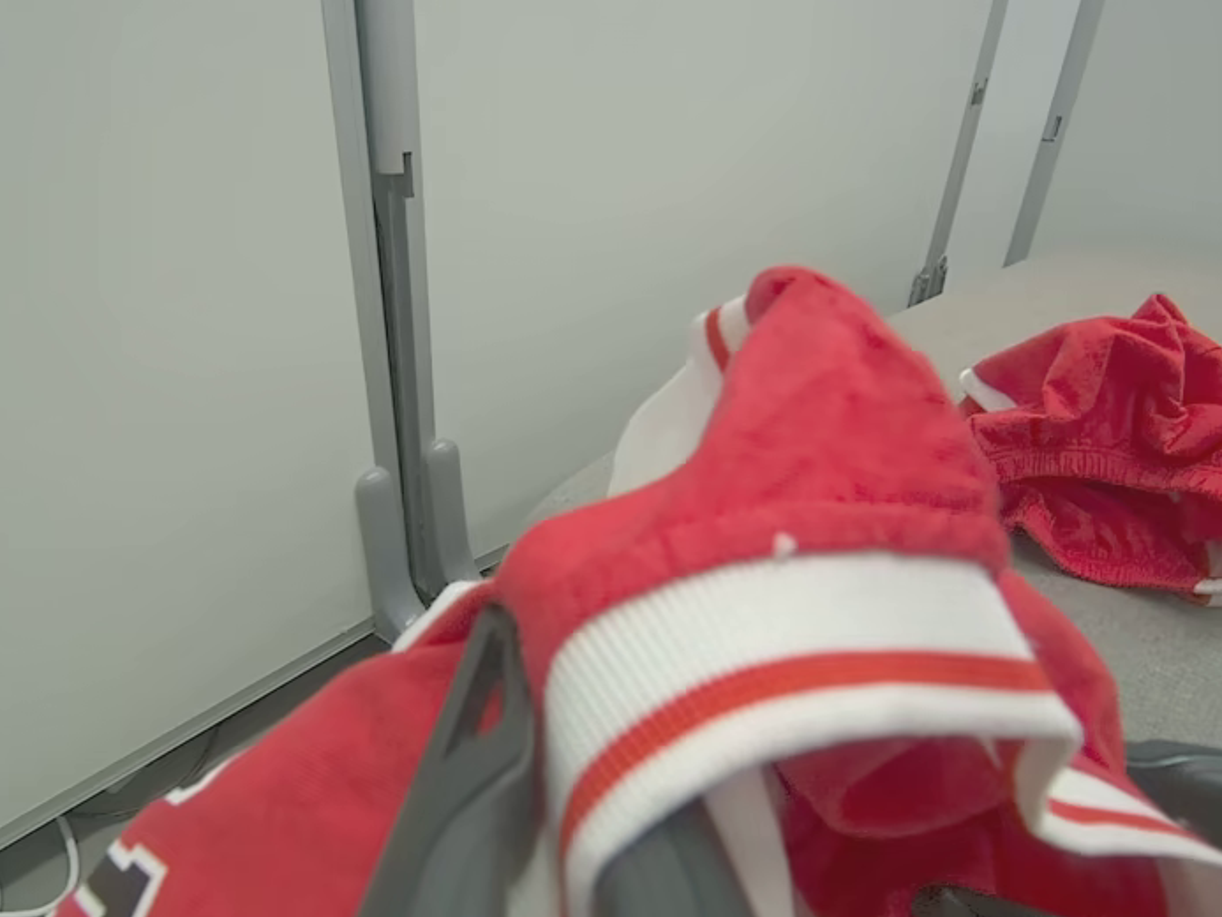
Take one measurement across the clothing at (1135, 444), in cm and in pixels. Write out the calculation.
Real span ≈ 15.3 cm
Edge pixels: (1077, 321), (1210, 603)
Span in pixels = sqrt((1210 - 1077)^2 + (603 - 321)^2) = 312 px
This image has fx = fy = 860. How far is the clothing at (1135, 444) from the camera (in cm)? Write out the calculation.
Distance from the camera = focal length * real span / span in pixels = 860 * 15.3 / 312 = 42.2 cm
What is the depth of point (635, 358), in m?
1.000
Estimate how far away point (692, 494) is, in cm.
9.0
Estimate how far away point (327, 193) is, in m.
0.643
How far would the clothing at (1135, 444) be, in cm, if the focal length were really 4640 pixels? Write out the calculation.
Distance from the camera = focal length * real span / span in pixels = 4640 * 15.3 / 312 = 227.5 cm
